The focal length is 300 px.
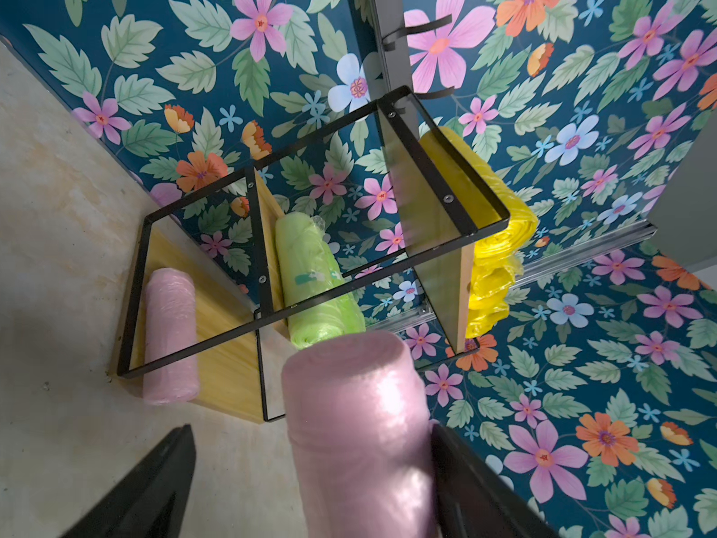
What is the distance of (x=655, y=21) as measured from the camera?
49.4 centimetres

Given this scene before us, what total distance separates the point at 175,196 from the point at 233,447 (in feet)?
1.24

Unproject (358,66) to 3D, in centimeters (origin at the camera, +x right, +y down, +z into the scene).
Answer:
(-0.4, -26.5, 42.5)

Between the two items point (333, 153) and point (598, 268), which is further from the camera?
point (598, 268)

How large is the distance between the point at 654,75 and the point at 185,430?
77.6 centimetres

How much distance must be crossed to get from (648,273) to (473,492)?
1022 mm

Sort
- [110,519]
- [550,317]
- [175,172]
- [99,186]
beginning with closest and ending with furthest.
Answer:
1. [110,519]
2. [99,186]
3. [175,172]
4. [550,317]

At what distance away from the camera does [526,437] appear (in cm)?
71.5

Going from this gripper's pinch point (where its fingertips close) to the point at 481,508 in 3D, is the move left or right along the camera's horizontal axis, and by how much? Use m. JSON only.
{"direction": "right", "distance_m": 0.041}

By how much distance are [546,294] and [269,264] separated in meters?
0.83

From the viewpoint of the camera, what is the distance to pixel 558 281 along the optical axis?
2.908 feet

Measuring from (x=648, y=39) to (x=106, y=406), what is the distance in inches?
32.39

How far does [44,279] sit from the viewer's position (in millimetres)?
226

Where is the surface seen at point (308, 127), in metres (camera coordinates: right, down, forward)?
(-0.082, -0.206, 0.461)

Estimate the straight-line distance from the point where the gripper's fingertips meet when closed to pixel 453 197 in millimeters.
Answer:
219

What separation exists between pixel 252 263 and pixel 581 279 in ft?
2.76

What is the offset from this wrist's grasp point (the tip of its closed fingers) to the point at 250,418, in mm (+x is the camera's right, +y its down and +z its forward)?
(-162, 173, 366)

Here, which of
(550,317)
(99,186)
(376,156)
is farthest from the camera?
(550,317)

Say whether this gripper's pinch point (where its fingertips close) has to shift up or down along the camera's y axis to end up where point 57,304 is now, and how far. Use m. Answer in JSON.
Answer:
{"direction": "up", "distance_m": 0.022}

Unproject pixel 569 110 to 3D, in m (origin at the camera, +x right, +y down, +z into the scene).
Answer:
(0.346, -0.249, 0.562)

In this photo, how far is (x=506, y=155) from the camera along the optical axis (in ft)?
1.97

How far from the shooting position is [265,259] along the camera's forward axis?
28.4 centimetres

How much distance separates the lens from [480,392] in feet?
2.57

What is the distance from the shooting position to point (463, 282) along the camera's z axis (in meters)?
0.30

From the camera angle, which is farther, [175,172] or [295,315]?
[175,172]

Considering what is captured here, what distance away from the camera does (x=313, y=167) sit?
1.685 ft

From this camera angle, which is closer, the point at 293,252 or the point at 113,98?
the point at 293,252
